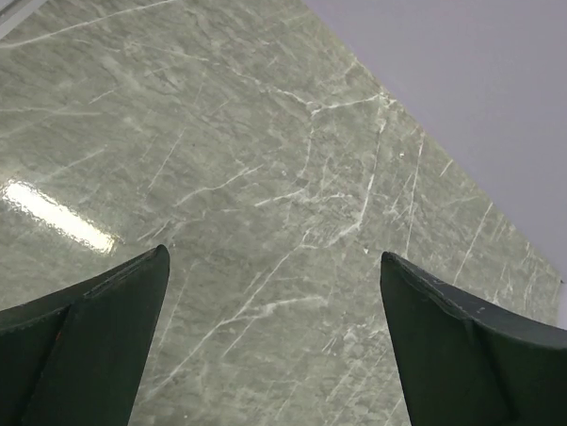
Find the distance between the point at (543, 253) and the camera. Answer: 85.3 centimeters
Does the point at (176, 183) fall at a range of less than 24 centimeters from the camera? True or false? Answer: false
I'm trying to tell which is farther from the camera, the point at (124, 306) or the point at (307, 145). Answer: the point at (307, 145)
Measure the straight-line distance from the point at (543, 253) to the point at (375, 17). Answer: 68.2 centimeters
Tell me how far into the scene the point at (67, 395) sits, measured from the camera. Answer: 8.3 centimeters
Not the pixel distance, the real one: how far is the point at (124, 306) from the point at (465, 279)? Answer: 70.0 centimeters
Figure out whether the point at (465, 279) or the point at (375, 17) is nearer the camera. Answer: the point at (375, 17)
